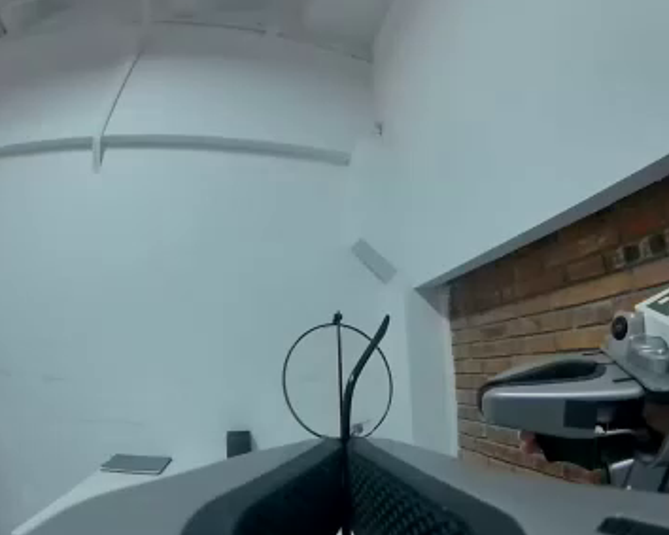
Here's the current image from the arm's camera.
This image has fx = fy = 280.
farthest of pixel (439,82) and pixel (588,188):
pixel (439,82)
pixel (341,263) observed depth (m):
1.39
true distance pixel (341,263) to pixel (439,82) (m):
0.97
